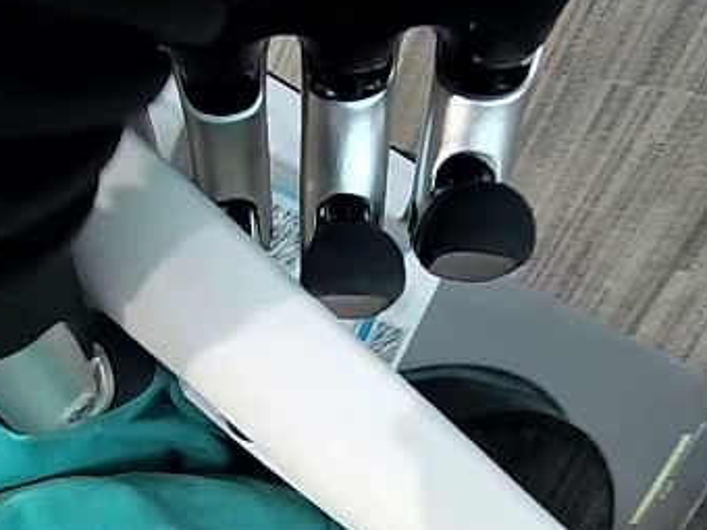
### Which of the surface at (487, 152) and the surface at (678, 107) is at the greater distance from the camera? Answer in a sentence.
The surface at (678, 107) sits farther back.

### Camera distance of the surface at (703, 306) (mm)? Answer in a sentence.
The depth is 756mm.

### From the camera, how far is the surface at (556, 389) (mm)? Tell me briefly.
466mm.

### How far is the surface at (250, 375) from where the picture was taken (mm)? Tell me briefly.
About 101mm from the camera.

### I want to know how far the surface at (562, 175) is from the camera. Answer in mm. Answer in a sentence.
Its depth is about 938mm.

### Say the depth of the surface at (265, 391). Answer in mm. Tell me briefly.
About 101mm.

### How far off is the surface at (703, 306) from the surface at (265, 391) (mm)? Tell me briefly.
760mm

